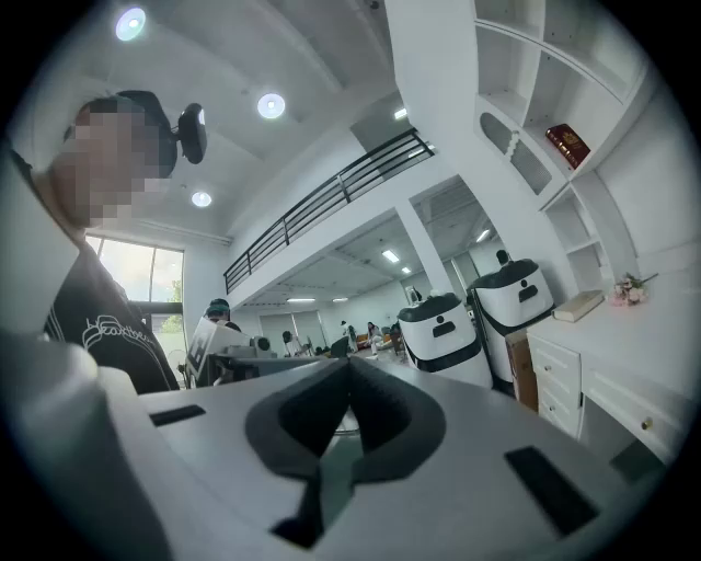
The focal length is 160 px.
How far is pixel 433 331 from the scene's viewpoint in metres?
1.069

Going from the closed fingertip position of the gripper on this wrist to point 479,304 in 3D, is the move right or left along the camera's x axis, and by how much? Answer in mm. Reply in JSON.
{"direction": "right", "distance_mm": 1065}

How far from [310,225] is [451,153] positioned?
8.258 ft

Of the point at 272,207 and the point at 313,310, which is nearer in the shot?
the point at 272,207

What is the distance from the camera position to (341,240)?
2.528 meters

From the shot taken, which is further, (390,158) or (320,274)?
(320,274)

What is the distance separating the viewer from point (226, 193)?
3675 millimetres

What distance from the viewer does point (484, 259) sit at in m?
4.951

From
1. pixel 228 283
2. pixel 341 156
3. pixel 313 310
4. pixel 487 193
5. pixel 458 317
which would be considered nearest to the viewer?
pixel 458 317

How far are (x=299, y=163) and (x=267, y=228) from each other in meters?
1.716

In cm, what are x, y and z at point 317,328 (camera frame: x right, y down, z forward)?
(-131.0, 195.1, 619.6)

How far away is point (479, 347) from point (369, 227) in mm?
2029

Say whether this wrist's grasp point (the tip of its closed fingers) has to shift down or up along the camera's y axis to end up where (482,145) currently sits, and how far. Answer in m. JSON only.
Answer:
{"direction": "up", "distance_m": 1.194}

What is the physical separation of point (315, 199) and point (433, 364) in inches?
122.79

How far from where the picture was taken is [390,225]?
296.4 centimetres

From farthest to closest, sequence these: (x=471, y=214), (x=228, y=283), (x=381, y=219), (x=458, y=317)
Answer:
(x=228, y=283) → (x=471, y=214) → (x=381, y=219) → (x=458, y=317)

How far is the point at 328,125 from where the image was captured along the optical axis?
3.001m

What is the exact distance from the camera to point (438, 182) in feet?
6.007

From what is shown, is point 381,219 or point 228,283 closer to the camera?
point 381,219

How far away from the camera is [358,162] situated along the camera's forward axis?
8.604 feet

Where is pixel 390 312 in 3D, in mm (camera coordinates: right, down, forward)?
(1351, 1191, 5486)

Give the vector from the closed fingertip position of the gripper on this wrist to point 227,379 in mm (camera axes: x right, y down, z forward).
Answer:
(-119, 51, 24)

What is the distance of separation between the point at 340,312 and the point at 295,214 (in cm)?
404.7

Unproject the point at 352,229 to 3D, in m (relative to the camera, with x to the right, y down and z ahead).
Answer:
(0.019, -0.707, 2.358)

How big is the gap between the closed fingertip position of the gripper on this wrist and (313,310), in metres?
6.413

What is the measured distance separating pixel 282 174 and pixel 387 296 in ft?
15.826

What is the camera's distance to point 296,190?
3310 mm
